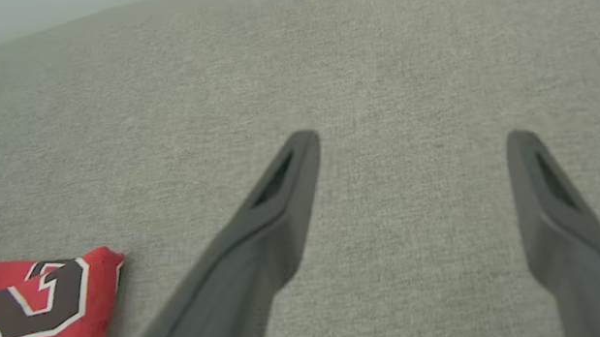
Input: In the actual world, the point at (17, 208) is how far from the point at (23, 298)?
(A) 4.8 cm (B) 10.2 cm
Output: (B)
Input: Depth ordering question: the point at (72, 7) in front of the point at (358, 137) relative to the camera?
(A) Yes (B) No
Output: (B)
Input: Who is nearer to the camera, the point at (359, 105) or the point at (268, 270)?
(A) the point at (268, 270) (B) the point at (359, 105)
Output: (A)
